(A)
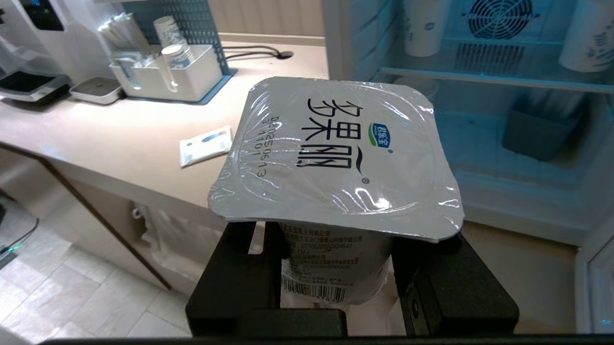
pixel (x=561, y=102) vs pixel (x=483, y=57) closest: Pixel (x=561, y=102).
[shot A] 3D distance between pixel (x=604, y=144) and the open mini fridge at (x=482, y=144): 162 mm.
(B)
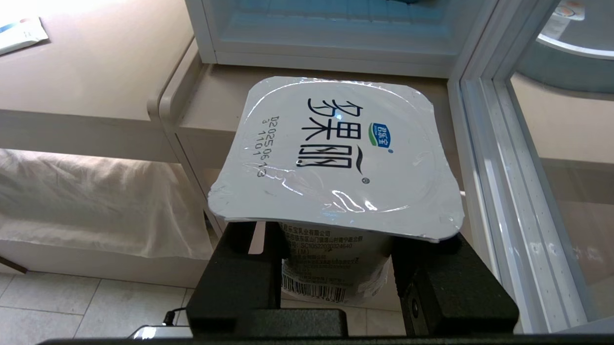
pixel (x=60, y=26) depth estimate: 525 mm.
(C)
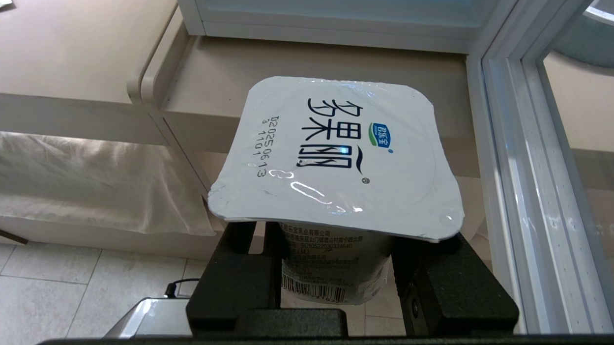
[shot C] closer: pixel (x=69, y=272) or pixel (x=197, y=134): Pixel (x=197, y=134).
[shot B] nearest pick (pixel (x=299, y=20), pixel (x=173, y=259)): Pixel (x=299, y=20).
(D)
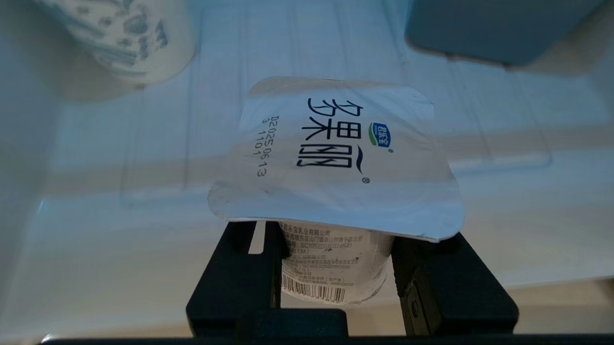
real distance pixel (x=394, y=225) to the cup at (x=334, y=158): 25 mm.
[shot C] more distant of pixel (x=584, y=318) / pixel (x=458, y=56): Pixel (x=458, y=56).
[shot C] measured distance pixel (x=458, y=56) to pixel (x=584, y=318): 315 mm.
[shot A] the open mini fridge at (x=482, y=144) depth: 537 mm.
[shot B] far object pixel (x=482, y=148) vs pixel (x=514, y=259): Pixel (x=482, y=148).
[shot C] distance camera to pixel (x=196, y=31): 390 mm.
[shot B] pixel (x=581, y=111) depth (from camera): 429 mm.
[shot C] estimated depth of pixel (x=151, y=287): 1115 mm.
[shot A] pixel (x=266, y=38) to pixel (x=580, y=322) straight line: 1070 mm.
